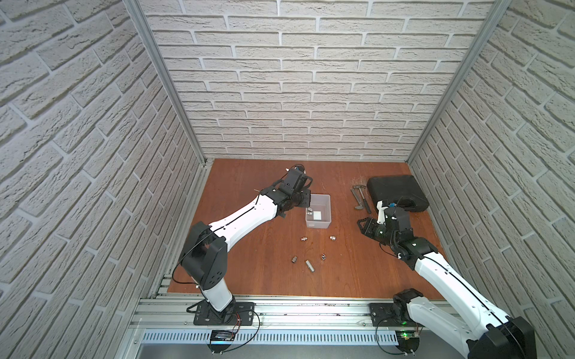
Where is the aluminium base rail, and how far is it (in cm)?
(322, 322), 74.8 cm
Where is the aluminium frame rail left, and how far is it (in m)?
(206, 166), 1.232 m
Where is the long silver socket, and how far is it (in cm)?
(308, 264), 86.0 cm
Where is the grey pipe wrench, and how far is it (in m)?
(359, 206), 1.039 m
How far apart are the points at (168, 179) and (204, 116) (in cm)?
34.1
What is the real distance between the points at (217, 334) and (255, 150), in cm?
84.9
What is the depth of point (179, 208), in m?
1.043
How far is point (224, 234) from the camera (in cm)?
47.2
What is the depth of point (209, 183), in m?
1.132
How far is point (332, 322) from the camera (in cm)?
75.0
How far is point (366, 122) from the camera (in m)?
1.080
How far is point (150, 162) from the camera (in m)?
0.819
